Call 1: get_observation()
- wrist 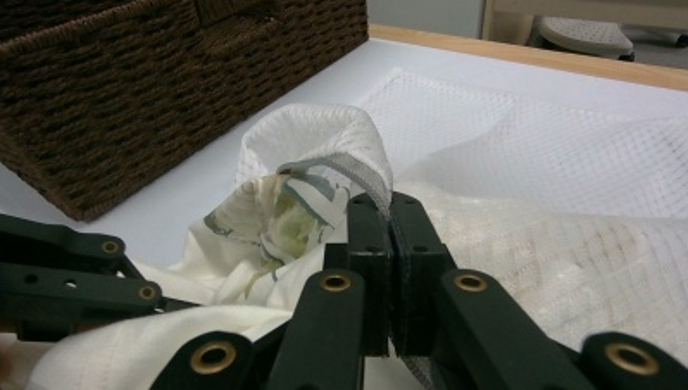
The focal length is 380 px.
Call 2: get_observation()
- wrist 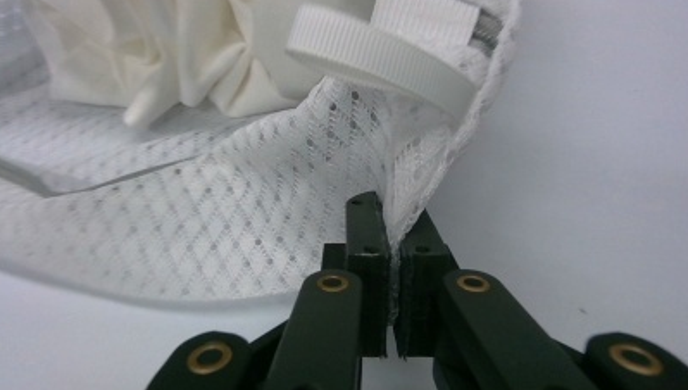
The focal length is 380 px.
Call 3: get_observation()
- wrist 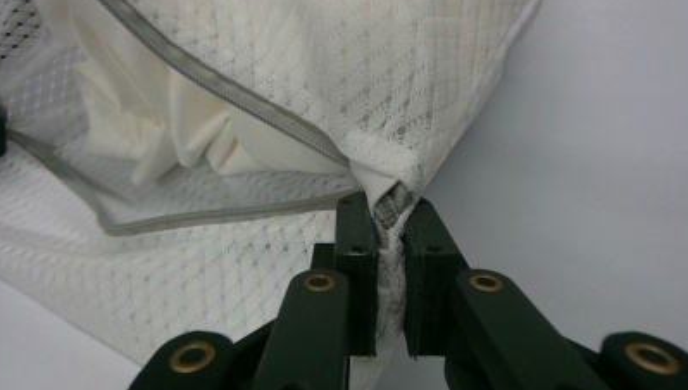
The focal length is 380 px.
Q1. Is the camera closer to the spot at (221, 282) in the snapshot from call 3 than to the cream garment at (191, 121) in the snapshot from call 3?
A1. Yep.

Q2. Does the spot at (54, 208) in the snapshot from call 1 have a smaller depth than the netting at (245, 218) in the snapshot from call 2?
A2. Nope.

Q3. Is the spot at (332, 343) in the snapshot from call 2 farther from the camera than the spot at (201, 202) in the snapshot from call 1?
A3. Nope.

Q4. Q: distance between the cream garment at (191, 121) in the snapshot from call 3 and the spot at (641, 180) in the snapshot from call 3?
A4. About 18.1 centimeters.

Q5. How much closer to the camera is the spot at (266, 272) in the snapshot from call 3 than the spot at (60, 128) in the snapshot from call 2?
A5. 5.7 centimeters.

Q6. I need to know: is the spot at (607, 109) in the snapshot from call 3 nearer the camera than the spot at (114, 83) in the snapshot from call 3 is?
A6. Yep.

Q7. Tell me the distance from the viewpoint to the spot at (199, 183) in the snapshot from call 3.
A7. About 17.3 centimeters.

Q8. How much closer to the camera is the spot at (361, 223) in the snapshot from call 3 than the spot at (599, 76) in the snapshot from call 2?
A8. 7.6 centimeters.

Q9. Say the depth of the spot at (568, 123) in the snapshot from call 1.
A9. About 29.1 centimeters.

